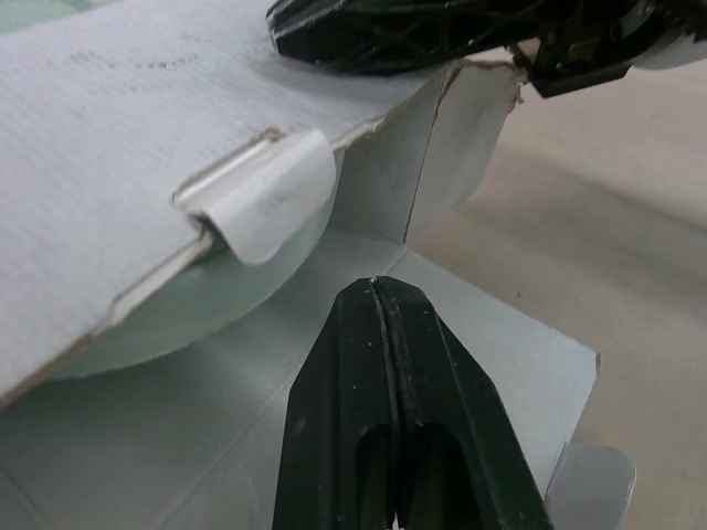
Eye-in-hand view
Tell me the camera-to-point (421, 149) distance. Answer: ~143 mm.
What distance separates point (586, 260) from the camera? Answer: ~187 mm.
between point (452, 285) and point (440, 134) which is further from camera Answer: Point (452, 285).
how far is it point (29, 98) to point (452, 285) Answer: ~140 mm.
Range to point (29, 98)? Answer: ~86 mm.
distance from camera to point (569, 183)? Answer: ~219 mm.
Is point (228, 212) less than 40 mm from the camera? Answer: No.
